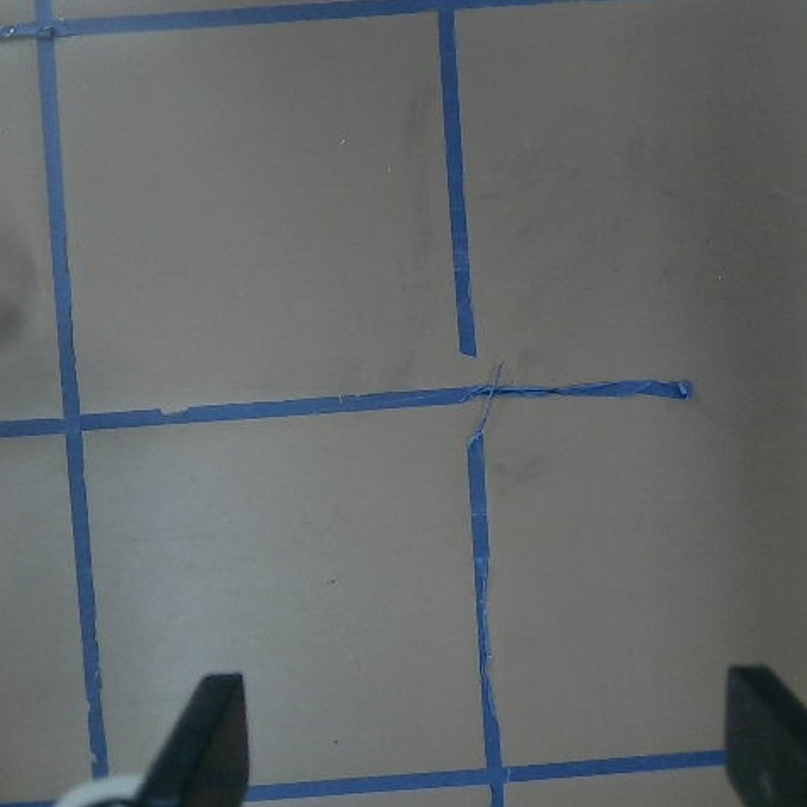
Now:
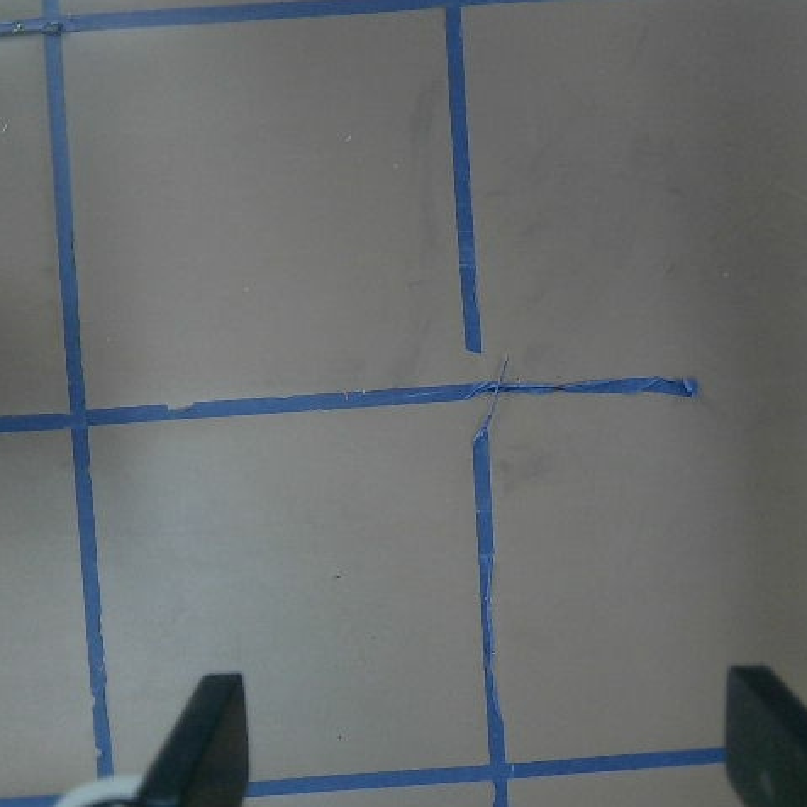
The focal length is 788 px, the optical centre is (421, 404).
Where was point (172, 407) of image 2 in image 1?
[166, 412]
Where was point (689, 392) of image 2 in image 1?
[683, 394]
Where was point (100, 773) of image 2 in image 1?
[97, 776]
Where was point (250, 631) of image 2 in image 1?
[245, 636]
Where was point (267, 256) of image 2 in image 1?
[261, 260]
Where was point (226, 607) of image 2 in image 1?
[221, 612]
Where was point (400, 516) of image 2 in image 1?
[396, 519]
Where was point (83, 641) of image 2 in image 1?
[79, 646]
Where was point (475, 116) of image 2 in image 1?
[469, 119]
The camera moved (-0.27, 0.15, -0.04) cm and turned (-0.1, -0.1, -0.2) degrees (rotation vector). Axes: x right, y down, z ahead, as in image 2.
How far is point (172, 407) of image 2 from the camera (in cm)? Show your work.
Same point in image 1: (166, 412)
Lens distortion: small
Corrected for the turn = (166, 412) rotated by (0.1, 0.1, 0.2) degrees = (167, 410)
Disparity in x = 167 - 172 = -5 px, too small to triangulate
Depth by eye ≈ 48.9 cm
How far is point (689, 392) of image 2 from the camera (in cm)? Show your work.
Same point in image 1: (683, 394)
Lens distortion: small
Corrected for the turn = (683, 394) rotated by (0.1, 0.1, 0.2) degrees = (685, 394)
Disparity in x = 685 - 689 = -4 px, too small to triangulate
Depth by eye ≈ 49.1 cm
